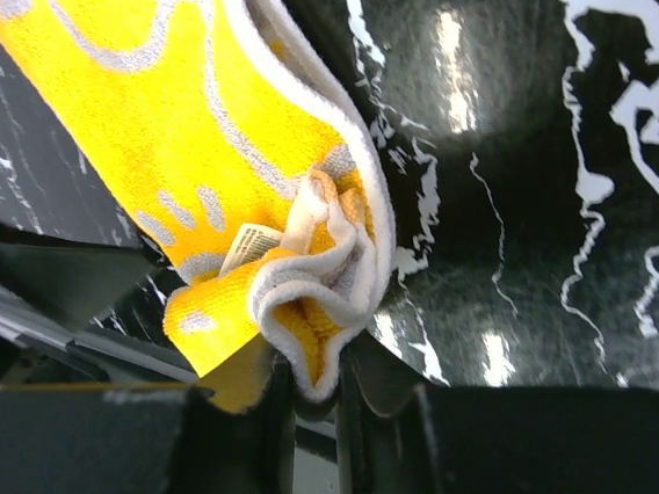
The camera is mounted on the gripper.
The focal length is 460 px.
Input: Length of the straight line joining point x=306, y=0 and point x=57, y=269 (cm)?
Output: 18.5
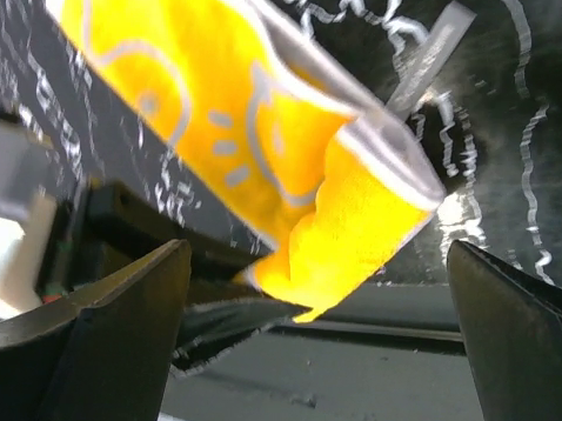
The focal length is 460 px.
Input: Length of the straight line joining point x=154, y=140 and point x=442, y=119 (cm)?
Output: 22.5
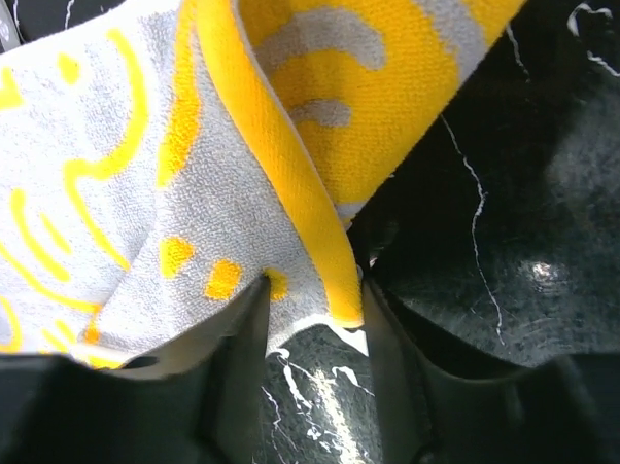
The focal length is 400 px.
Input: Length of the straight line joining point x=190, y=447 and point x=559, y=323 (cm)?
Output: 12.0
